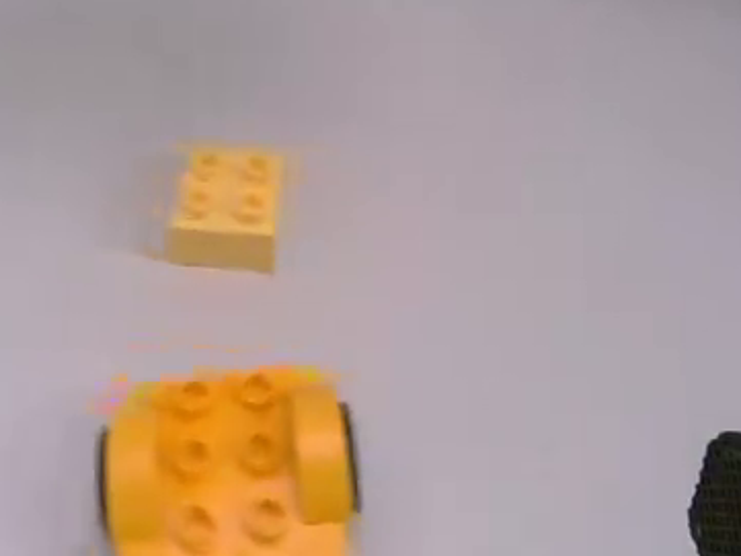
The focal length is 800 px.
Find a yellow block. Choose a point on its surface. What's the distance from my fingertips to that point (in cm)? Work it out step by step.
Where the fingertips would meet: pixel (313, 483), depth ≈ 9.5 cm
Yellow block: pixel (224, 214), depth ≈ 25.0 cm
Forward = object depth − fingertip depth = 25.0 − 9.5 = 15.5 cm
Right of the fingertips ≈ -2.7 cm
Down from the fingertips ≈ -2.8 cm
Distance = √(forward² + right² + down²) = √(15.5² + (-2.7)² + (-2.8)²) = 16.0 cm
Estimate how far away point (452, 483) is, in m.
0.211
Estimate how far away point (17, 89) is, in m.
0.312
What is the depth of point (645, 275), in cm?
25.8
